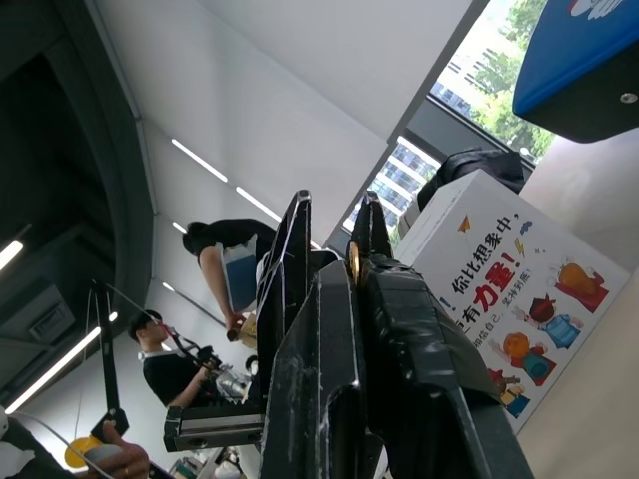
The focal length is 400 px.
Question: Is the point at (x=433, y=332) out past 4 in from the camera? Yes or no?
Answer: No.

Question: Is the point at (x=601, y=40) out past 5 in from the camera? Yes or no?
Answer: Yes.

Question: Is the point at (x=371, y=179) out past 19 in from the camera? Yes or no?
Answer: Yes.

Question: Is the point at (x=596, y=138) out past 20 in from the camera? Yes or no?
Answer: No.

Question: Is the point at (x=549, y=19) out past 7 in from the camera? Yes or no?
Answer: Yes.

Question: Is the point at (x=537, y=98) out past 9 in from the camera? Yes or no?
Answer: Yes.

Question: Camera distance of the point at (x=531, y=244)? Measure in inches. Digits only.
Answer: 11.0

